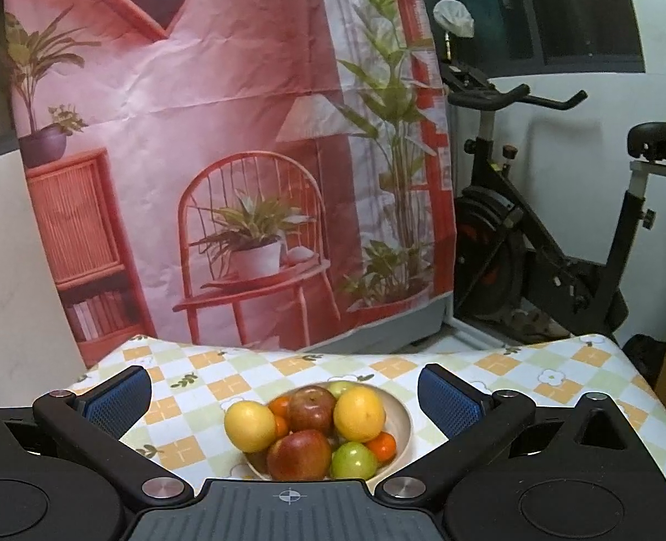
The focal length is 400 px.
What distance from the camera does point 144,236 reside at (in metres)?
0.924

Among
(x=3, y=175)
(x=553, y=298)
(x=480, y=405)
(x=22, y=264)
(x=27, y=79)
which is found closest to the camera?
(x=480, y=405)

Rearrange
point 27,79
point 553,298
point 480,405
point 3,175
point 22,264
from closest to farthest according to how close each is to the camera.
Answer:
point 480,405, point 27,79, point 3,175, point 22,264, point 553,298

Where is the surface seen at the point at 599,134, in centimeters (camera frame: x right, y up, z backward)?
(94.0, 46.3, -115.0)

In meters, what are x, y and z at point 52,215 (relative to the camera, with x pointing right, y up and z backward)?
(-0.649, 0.131, -0.793)

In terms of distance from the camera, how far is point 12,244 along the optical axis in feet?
3.257

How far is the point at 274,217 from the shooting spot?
1091 millimetres

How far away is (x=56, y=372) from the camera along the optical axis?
3.742 feet

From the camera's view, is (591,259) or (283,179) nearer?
(283,179)

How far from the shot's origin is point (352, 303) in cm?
128.6

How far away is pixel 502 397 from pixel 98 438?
9.0cm

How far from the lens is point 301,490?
5.9cm

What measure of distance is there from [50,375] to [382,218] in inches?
48.67

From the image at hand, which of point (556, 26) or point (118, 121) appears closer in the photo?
point (118, 121)

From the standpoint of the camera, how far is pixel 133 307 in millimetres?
946

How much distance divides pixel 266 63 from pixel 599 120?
3.651ft

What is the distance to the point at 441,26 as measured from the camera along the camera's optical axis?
1.567 metres

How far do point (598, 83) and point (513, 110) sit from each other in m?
0.422

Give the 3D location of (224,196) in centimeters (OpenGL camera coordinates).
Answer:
(-27.3, 18.8, -100.8)

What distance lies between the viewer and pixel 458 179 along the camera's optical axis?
4.768 feet

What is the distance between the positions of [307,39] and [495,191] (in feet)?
2.603

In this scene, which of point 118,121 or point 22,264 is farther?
point 22,264

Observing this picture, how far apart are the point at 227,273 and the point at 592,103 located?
1.334 m
